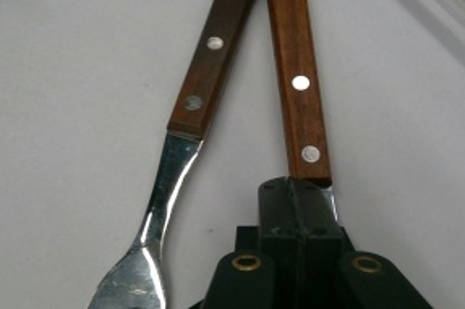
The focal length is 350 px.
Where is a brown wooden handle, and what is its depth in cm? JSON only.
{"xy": [214, 54], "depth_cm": 12.6}
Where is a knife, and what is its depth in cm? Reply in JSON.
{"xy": [133, 288], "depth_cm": 10.3}
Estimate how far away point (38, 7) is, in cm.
14.4
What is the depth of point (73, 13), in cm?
14.3
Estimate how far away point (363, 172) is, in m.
0.123
